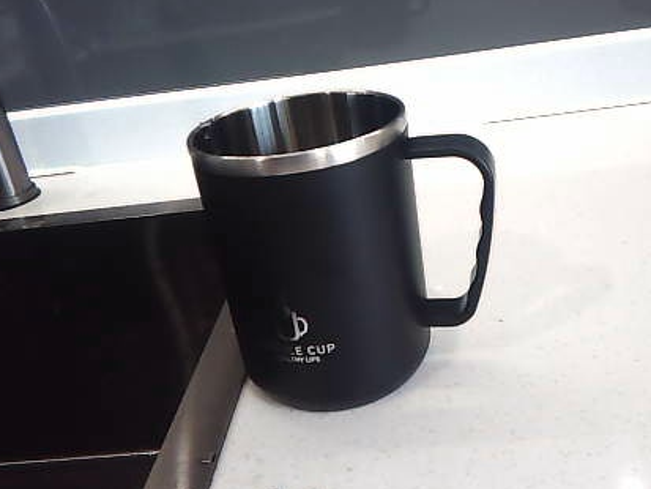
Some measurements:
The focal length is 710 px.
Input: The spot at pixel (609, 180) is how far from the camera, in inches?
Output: 17.8 in
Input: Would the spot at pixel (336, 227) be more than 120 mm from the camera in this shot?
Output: Yes
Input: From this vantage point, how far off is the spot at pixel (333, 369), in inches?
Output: 10.8 in
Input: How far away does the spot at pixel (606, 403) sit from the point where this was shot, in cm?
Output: 26.6 cm
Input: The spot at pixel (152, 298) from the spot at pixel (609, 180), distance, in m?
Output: 0.323 m
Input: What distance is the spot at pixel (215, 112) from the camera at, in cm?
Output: 61.4 cm
